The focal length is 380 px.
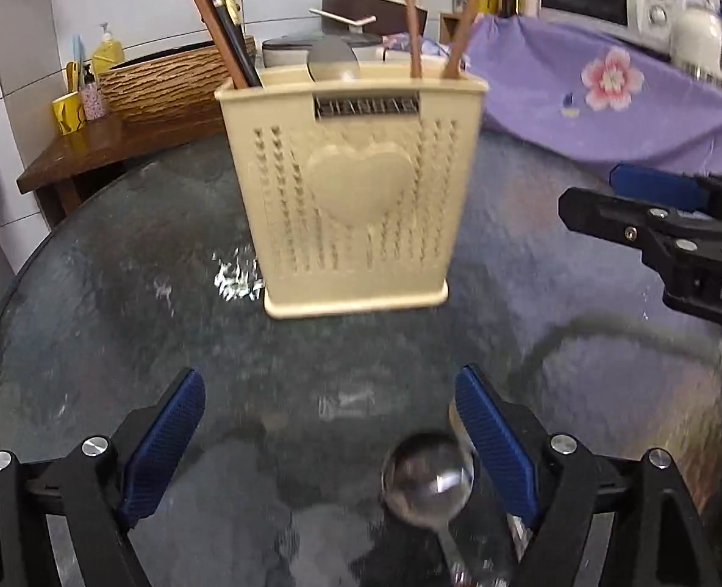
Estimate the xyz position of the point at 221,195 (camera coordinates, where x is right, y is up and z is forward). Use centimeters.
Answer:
(-16.2, 11.3, 40.4)

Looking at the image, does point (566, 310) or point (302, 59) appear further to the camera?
point (302, 59)

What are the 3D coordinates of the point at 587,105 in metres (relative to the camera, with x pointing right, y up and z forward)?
(0.522, 0.407, 0.652)

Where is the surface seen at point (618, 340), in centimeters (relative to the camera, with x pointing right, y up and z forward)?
(20.5, -4.0, 24.4)

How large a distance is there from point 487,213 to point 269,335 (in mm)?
257

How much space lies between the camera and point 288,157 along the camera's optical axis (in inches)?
7.14

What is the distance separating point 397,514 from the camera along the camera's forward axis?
165 millimetres

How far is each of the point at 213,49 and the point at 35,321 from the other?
62.0 centimetres

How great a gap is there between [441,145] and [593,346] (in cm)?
18.6

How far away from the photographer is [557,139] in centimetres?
64.4

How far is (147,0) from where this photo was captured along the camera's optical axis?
27.44 inches

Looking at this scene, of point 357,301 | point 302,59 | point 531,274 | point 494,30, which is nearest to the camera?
point 357,301

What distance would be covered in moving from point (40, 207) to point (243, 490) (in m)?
0.872

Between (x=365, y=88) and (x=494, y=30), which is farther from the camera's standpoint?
(x=494, y=30)

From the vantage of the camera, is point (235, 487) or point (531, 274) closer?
point (235, 487)

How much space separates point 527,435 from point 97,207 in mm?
519

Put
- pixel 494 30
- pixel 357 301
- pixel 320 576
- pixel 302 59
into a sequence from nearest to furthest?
pixel 320 576
pixel 357 301
pixel 302 59
pixel 494 30

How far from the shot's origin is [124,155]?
601mm

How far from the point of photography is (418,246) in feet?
0.778

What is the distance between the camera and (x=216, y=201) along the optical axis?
39.3cm

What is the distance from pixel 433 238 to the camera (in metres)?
0.235

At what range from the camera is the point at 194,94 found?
2.061ft

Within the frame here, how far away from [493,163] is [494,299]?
0.923 feet
